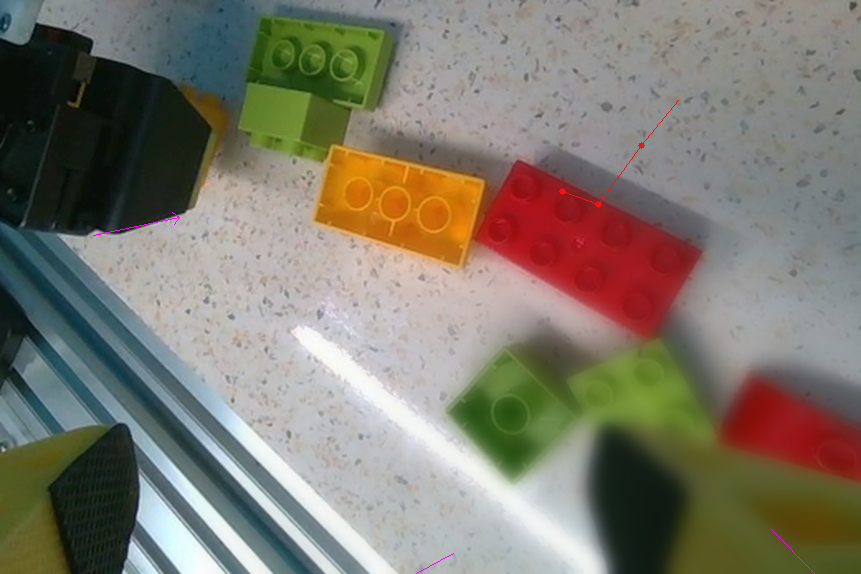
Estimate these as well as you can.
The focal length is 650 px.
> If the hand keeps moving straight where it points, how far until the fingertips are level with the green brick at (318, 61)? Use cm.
Approximately 20.6 cm
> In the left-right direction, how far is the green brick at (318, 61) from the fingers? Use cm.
Left by 1.7 cm
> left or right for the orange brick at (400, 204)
Right
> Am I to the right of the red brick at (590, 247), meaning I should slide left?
Nope
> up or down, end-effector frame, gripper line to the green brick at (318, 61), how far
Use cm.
Up by 1.0 cm
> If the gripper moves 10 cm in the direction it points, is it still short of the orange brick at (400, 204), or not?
Yep
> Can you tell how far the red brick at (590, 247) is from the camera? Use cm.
Approximately 20.3 cm
